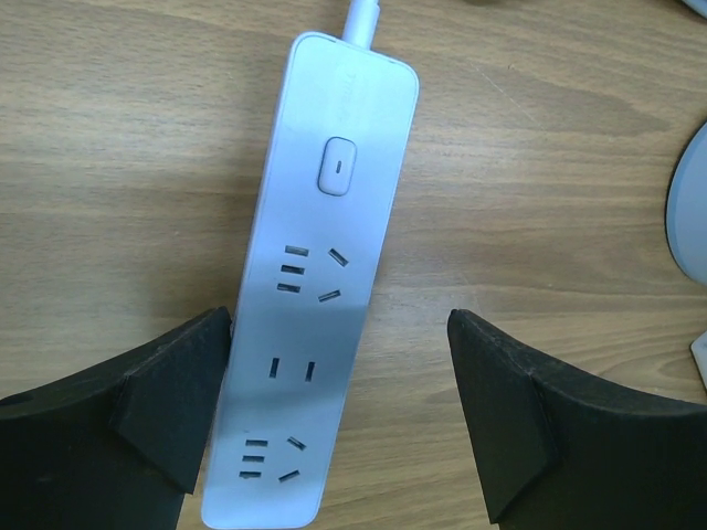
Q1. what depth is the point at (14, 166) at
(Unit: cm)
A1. 13.8 cm.

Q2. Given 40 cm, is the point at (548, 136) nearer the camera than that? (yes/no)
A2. Yes.

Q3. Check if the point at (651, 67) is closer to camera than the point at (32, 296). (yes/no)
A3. No.

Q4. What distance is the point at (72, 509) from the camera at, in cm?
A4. 7.2 cm.

